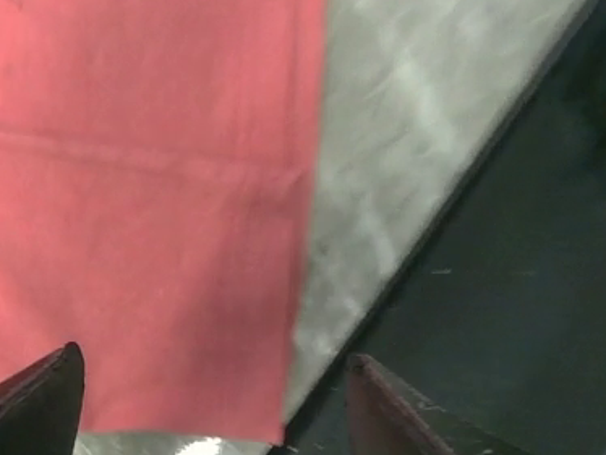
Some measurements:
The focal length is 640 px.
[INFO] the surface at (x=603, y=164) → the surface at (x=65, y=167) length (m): 0.22
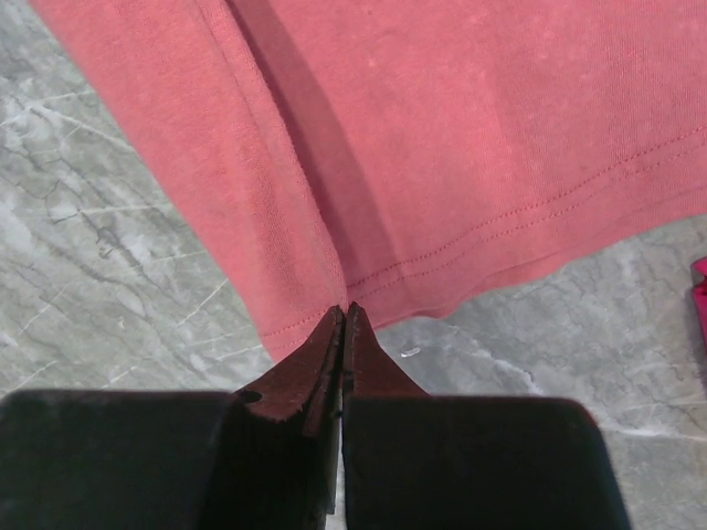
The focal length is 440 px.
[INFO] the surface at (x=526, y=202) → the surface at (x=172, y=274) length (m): 0.14
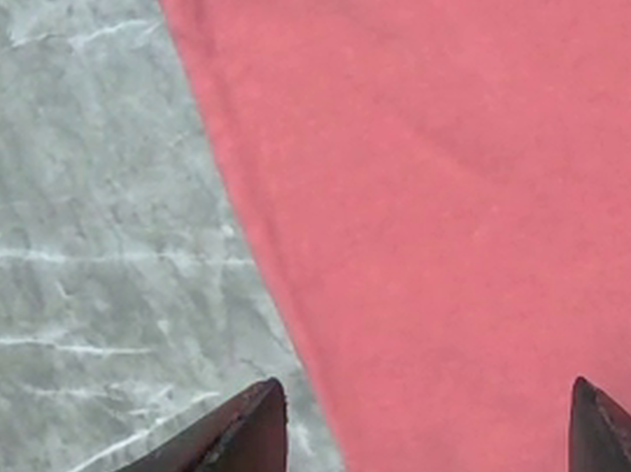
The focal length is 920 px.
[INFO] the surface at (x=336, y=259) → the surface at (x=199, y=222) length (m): 0.05
